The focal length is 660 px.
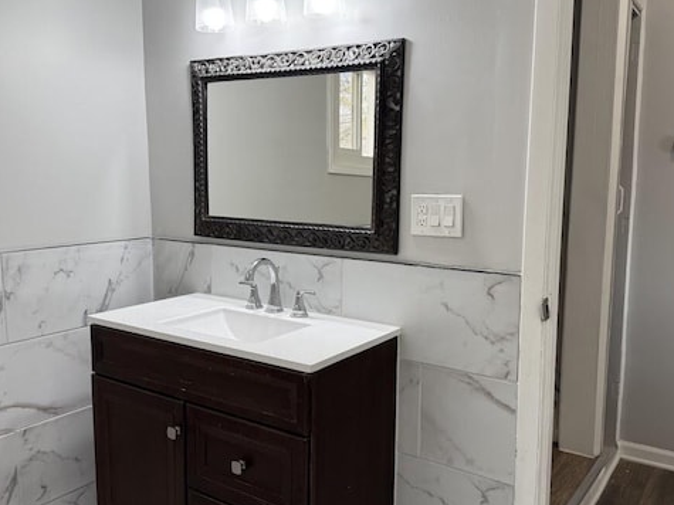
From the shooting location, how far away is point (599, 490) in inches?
107

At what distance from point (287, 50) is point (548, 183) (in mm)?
997

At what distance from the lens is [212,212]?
2.49 metres

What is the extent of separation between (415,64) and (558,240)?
2.18 feet

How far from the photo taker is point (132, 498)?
215cm

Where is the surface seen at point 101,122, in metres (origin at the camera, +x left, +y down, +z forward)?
(0.88, -0.49, 2.47)

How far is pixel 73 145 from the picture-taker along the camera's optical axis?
7.82 ft

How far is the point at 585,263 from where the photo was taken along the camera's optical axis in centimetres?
272

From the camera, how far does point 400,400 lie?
6.75 ft

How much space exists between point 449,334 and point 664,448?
1661mm

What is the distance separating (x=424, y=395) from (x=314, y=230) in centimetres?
65

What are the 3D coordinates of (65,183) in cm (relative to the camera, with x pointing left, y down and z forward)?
(97, -25, 237)

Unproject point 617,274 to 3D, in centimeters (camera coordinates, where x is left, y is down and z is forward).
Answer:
(-125, 10, 290)

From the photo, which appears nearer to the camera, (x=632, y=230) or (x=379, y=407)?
(x=379, y=407)

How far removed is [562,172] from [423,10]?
0.62 meters

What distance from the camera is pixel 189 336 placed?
1925 millimetres

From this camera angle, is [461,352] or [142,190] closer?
[461,352]

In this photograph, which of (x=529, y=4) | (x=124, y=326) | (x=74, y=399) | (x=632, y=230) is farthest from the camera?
(x=632, y=230)

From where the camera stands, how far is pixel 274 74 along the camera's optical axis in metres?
2.26

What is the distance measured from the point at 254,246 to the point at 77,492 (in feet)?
3.80

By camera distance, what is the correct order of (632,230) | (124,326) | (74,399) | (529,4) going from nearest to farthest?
(529,4)
(124,326)
(74,399)
(632,230)

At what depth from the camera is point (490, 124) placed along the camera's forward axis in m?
1.84
